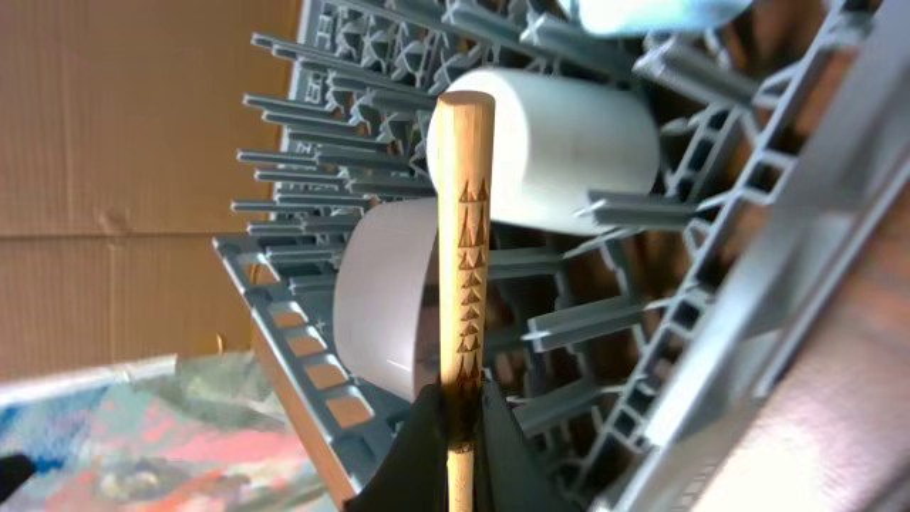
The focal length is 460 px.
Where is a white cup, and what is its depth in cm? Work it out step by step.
Location: (576, 144)
Endpoints: (537, 227), (560, 78)
Apparent span = sqrt((560 - 537)**2 + (227 - 78)**2) = 151 px
True span ~ 6.1 cm
Distance from the camera = focal length * true span / apparent span = 460 * 6.1 / 151 = 18.6 cm
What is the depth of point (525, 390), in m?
0.28
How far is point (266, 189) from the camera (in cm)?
65.0
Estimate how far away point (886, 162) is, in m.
0.13
